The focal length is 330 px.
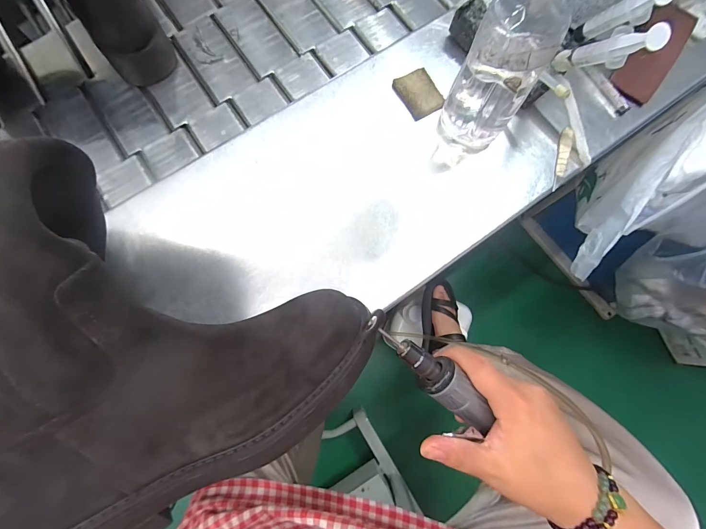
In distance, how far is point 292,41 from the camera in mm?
438

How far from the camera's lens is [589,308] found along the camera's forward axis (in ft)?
3.628

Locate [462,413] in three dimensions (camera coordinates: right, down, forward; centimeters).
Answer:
(8.5, 11.7, 25.6)

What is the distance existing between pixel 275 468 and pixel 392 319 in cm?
44.0

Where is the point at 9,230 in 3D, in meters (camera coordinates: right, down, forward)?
(-0.153, -0.015, 0.147)

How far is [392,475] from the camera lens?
856mm

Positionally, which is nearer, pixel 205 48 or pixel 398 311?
pixel 205 48

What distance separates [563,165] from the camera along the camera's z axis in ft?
1.175

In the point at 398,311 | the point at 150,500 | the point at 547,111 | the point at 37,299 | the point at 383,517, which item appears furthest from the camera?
the point at 398,311

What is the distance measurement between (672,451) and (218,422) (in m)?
1.756

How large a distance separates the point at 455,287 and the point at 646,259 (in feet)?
1.576

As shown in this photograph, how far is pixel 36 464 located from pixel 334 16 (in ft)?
1.782

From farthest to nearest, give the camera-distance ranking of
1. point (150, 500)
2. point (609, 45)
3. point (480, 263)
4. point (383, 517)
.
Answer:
1. point (480, 263)
2. point (383, 517)
3. point (609, 45)
4. point (150, 500)

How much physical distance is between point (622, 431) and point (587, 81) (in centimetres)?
43.9

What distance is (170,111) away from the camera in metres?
0.416

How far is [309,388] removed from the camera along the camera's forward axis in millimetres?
226

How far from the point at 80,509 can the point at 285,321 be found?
15.6 centimetres

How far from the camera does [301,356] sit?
0.230 m

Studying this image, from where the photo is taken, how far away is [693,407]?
3.744 ft

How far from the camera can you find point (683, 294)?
0.724 metres

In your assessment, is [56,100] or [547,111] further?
[56,100]

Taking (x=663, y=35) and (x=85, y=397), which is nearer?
(x=85, y=397)

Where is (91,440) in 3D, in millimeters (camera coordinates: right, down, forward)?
(-145, 98, 182)
